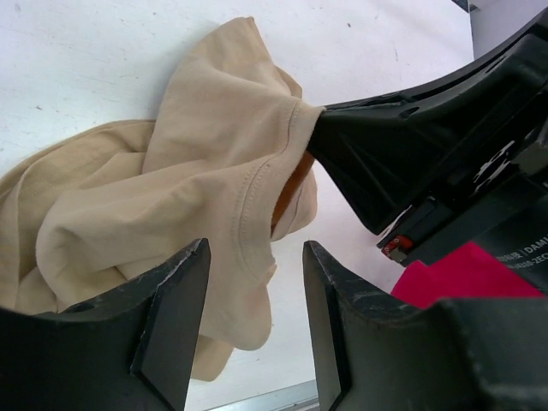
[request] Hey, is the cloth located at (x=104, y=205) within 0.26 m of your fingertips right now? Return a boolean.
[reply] True
